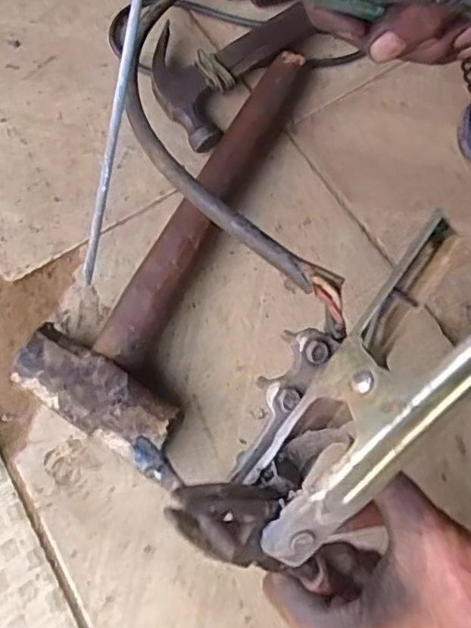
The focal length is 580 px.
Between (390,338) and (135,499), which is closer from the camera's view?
(390,338)

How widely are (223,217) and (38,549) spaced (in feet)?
0.781

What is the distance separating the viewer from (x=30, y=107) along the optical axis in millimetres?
441

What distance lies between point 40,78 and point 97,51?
5.6 cm

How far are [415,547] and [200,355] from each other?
0.169 m

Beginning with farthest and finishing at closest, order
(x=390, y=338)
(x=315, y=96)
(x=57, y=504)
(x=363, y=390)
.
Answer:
(x=315, y=96) > (x=57, y=504) > (x=390, y=338) > (x=363, y=390)

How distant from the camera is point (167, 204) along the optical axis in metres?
0.445

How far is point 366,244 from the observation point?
1.487ft

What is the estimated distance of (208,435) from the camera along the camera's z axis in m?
0.414

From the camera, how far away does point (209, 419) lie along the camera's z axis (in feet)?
1.365

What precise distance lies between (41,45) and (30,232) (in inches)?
6.91

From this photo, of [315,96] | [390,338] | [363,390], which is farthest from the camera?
[315,96]

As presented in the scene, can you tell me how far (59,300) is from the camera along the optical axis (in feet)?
1.369

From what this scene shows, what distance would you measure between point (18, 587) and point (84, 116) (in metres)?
0.328

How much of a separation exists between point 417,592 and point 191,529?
11.9cm

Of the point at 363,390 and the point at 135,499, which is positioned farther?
the point at 135,499

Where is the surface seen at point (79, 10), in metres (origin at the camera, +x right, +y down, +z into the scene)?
(-0.139, -0.273, 0.467)

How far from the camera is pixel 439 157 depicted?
48.5cm

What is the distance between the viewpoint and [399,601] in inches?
12.24

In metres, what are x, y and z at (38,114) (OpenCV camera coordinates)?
(-0.162, -0.163, 0.441)

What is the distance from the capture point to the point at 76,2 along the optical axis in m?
0.469

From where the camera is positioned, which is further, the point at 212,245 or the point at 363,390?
the point at 212,245

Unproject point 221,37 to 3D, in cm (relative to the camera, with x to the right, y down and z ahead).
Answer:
(-1.1, -24.7, 48.8)
